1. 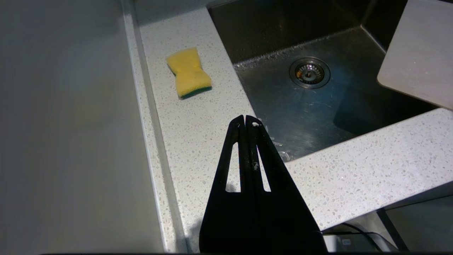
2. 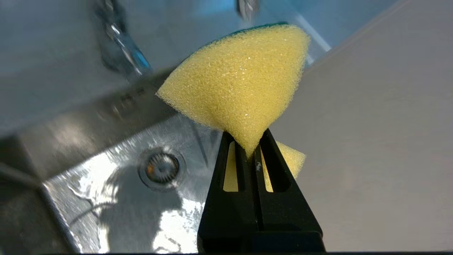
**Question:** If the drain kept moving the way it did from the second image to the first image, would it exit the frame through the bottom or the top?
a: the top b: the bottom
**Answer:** a

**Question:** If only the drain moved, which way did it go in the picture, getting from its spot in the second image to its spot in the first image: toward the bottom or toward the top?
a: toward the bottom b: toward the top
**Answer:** b

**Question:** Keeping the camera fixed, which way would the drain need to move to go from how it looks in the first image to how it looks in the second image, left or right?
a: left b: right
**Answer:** a

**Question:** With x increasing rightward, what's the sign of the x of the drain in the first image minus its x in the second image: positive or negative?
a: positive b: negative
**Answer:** a

